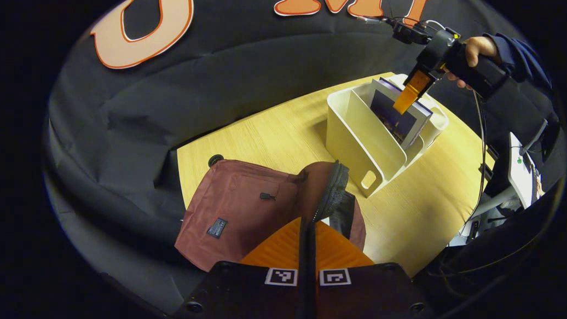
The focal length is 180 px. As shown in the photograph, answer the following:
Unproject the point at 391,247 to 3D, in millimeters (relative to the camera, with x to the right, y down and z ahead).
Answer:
(288, 288, 356)

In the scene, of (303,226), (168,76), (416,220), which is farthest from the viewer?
(416,220)

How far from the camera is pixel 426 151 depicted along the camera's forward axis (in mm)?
470

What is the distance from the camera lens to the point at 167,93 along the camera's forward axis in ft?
1.142

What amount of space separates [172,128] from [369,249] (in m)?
0.717

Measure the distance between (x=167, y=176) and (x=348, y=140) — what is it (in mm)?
715

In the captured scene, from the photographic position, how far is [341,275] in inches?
2.43

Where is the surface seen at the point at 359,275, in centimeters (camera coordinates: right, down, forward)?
(3.3, 6.4, 5.9)

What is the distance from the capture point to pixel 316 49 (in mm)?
425

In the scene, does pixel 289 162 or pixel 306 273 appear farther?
pixel 289 162

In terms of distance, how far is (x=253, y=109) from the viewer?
0.598 metres

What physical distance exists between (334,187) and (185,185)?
0.564 meters

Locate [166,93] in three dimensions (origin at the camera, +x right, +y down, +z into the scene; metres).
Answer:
(-0.314, -0.186, 0.345)

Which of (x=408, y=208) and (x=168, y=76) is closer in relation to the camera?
(x=168, y=76)

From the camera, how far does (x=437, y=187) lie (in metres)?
0.401

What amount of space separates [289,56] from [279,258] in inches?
20.65

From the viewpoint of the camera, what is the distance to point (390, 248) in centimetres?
35.5

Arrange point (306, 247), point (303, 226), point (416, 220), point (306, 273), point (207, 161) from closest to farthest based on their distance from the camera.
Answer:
point (306, 273) < point (306, 247) < point (303, 226) < point (416, 220) < point (207, 161)

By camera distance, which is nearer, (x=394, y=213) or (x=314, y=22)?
(x=314, y=22)

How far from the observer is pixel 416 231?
358mm

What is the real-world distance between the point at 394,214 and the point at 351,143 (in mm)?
284

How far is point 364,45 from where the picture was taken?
1.517 ft

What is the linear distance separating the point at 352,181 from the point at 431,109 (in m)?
0.377
